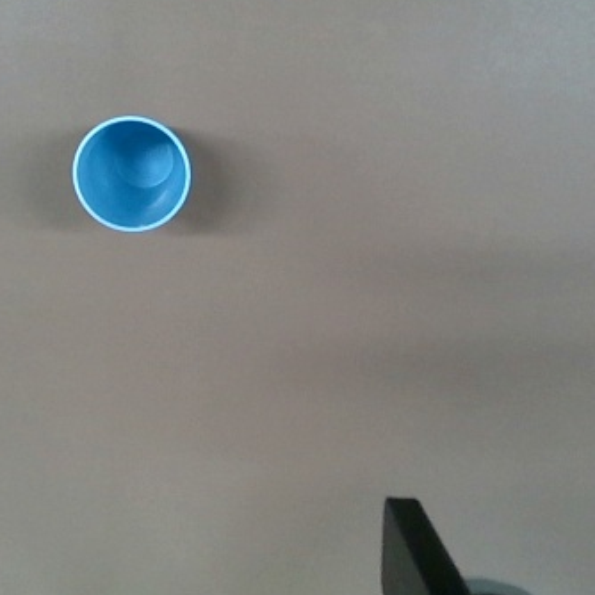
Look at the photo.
Operator: Which direction, left or right, aligns the end effector with the light-blue cup at (130, 161)?
Robot: left
Operator: How far forward until the jaws are level with the light-blue cup at (130, 161)?
Robot: 16.4 inches
Operator: Report the light-blue cup at (130, 161)'s offset above or below the gripper's aim line in the tool frame.
Robot: up: 3.7 inches
